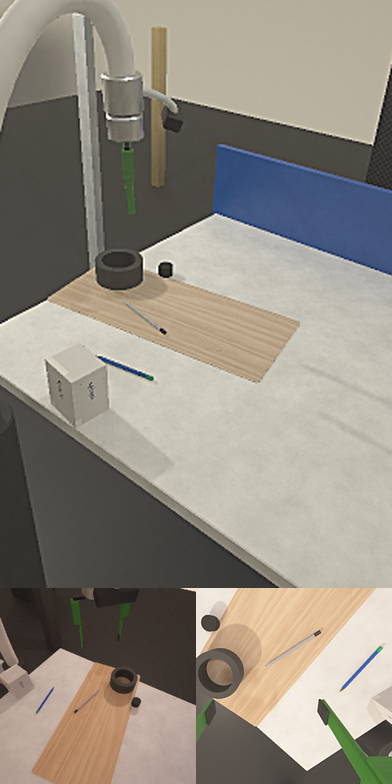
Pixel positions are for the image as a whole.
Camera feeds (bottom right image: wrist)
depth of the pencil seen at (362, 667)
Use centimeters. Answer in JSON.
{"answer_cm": 40.0}

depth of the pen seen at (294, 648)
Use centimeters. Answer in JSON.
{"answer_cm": 36.5}

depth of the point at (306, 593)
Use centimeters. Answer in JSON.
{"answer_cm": 34.0}

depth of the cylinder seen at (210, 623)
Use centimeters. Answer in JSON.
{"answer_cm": 31.0}

